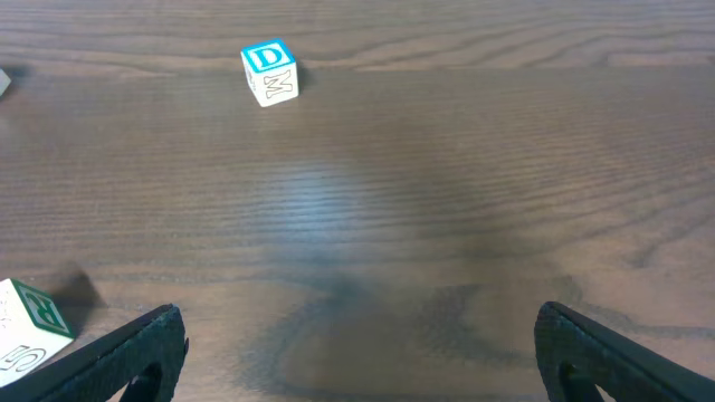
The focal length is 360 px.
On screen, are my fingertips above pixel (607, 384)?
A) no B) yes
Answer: B) yes
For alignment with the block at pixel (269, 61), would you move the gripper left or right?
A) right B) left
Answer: B) left
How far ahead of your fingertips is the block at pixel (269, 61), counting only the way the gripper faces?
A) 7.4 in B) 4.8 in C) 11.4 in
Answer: A) 7.4 in
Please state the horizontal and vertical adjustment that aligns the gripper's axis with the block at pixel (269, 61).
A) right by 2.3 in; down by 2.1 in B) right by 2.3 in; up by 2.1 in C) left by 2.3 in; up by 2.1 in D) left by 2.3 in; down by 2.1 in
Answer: C) left by 2.3 in; up by 2.1 in
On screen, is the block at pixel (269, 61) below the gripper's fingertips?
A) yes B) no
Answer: B) no
